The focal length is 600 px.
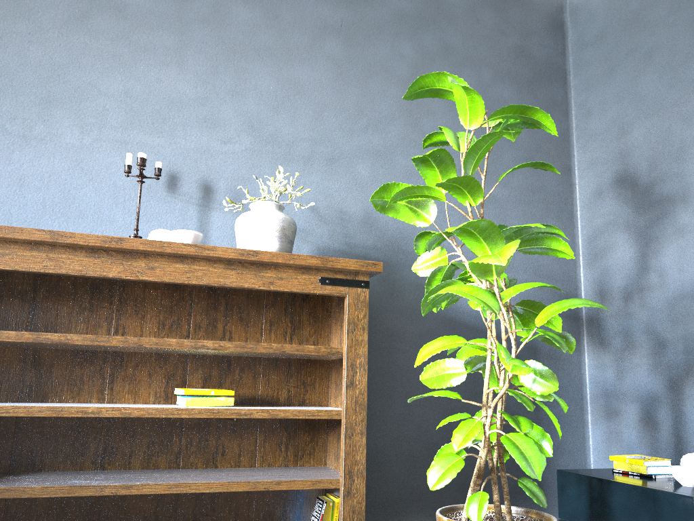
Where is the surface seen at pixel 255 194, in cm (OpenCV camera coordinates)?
(-41, -34, 268)

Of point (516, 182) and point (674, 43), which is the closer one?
point (674, 43)

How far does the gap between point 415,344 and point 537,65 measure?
68.8 inches

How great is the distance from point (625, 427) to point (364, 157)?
5.81ft

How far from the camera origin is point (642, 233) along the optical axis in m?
2.82

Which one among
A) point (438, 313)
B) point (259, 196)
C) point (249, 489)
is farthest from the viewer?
point (438, 313)

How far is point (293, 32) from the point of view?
2.88m

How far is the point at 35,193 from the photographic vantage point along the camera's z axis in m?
2.38

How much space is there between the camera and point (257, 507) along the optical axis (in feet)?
7.88

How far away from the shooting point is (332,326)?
2.61 meters

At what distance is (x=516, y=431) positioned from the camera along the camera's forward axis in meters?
2.04

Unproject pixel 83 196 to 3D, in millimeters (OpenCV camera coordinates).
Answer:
(-1070, -299, 2437)

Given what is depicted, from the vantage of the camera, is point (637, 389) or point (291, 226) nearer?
point (291, 226)

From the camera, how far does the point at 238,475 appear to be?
87.0 inches

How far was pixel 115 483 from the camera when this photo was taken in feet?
6.44

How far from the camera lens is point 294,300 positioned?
8.54 feet

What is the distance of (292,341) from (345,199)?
72 centimetres

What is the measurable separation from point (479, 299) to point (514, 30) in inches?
83.2

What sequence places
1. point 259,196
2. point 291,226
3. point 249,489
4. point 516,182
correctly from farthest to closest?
point 516,182, point 259,196, point 291,226, point 249,489

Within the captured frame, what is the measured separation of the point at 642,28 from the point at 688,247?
1138mm

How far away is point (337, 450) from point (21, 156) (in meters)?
1.72

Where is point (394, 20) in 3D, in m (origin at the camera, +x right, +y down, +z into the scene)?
(0.25, -1.28, 3.09)
